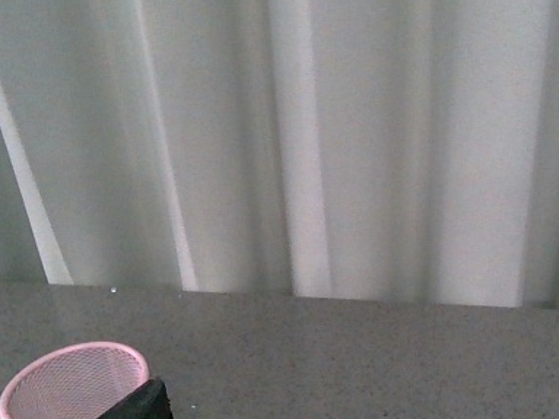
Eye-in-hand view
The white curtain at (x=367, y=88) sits 55.8 cm from the camera.
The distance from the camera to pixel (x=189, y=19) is 56.1 cm.
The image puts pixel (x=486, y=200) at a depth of 57.5 cm.
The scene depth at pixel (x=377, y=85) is 55.9 cm.
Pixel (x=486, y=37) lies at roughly 51.4 cm from the camera.
